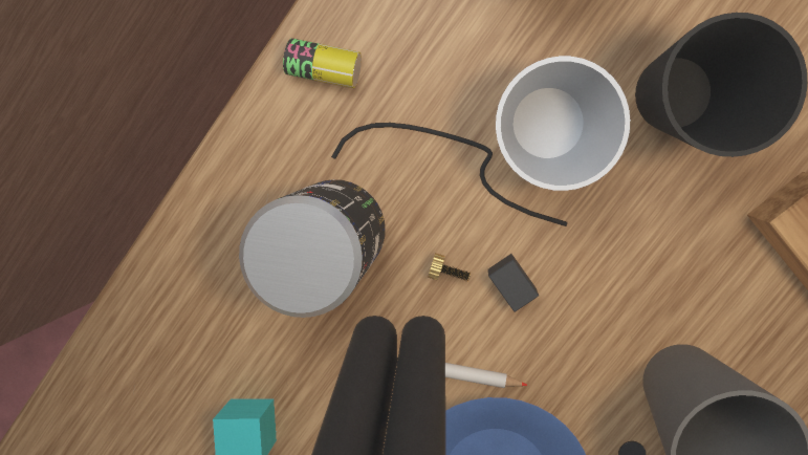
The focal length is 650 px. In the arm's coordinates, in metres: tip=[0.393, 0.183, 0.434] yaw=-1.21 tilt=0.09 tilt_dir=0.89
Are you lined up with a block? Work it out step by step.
Block: pixel (512, 282)
Where the gripper would land: (451, 188)
Offset right in the image ~ 0.045 m
Offset up in the image ~ -0.065 m
Image right, in the arm's axes = (cos(yaw), sin(yaw)) = (cos(-1.21), sin(-1.21)) = (0.353, -0.936)
Image up, in the arm's axes = (-sin(yaw), cos(yaw)) = (0.936, 0.353)
Move = offset right * image right + offset up * image up = 0.045 * (0.353, -0.936) + (-0.065) * (0.936, 0.353) = (-0.045, -0.065) m
Target = tip + move = (0.393, 0.183) + (-0.045, -0.065) = (0.348, 0.118) m
Length of the move = sqrt((-0.045)**2 + (-0.065)**2) = 0.079 m
Lined up (within 0.02 m)? 0.079 >= 0.02, so no
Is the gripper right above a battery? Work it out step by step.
Battery: pixel (322, 63)
Where the gripper would land: (451, 188)
Offset right in the image ~ -0.089 m
Offset up in the image ~ 0.089 m
Image right, in the arm's axes = (cos(yaw), sin(yaw)) = (cos(-1.21), sin(-1.21)) = (0.353, -0.936)
Image up, in the arm's axes = (-sin(yaw), cos(yaw)) = (0.936, 0.353)
Move = offset right * image right + offset up * image up = -0.089 * (0.353, -0.936) + 0.089 * (0.936, 0.353) = (0.052, 0.115) m
Target = tip + move = (0.393, 0.183) + (0.052, 0.115) = (0.445, 0.298) m
Length of the move = sqrt(0.052**2 + 0.115**2) = 0.126 m
Lined up (within 0.02 m)? 0.126 >= 0.02, so no
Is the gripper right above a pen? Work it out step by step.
Pen: pixel (481, 376)
Where the gripper would land: (451, 188)
Offset right in the image ~ 0.024 m
Offset up in the image ~ -0.141 m
Image right, in the arm's axes = (cos(yaw), sin(yaw)) = (cos(-1.21), sin(-1.21)) = (0.353, -0.936)
Image up, in the arm's axes = (-sin(yaw), cos(yaw)) = (0.936, 0.353)
Move = offset right * image right + offset up * image up = 0.024 * (0.353, -0.936) + (-0.141) * (0.936, 0.353) = (-0.124, -0.072) m
Target = tip + move = (0.393, 0.183) + (-0.124, -0.072) = (0.269, 0.111) m
Length of the move = sqrt((-0.124)**2 + (-0.072)**2) = 0.143 m
Lined up (within 0.02 m)? 0.143 >= 0.02, so no
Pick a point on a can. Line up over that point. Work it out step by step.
Can: pixel (311, 247)
Where the gripper would land: (451, 188)
Offset right in the image ~ -0.078 m
Offset up in the image ~ -0.024 m
Image right, in the arm's axes = (cos(yaw), sin(yaw)) = (cos(-1.21), sin(-1.21)) = (0.353, -0.936)
Image up, in the arm's axes = (-sin(yaw), cos(yaw)) = (0.936, 0.353)
Move = offset right * image right + offset up * image up = -0.078 * (0.353, -0.936) + (-0.024) * (0.936, 0.353) = (-0.050, 0.065) m
Target = tip + move = (0.393, 0.183) + (-0.050, 0.065) = (0.343, 0.248) m
Length of the move = sqrt((-0.050)**2 + 0.065**2) = 0.082 m
Lined up already (within 0.02 m)? 0.082 >= 0.02, so no
